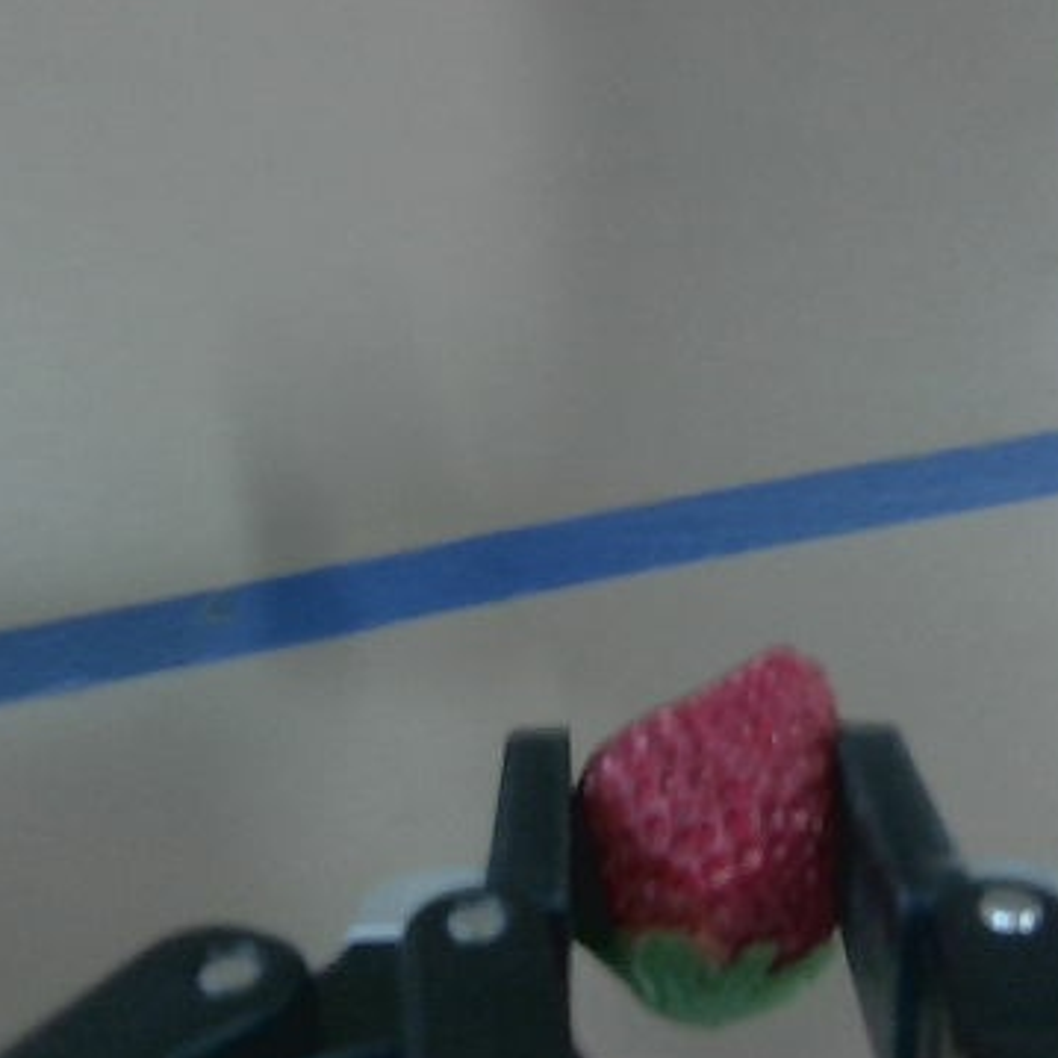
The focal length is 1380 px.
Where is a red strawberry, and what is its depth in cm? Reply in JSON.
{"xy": [705, 803], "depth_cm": 14.9}
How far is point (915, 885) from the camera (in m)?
0.12
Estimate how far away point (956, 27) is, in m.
0.18
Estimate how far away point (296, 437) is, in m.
0.18
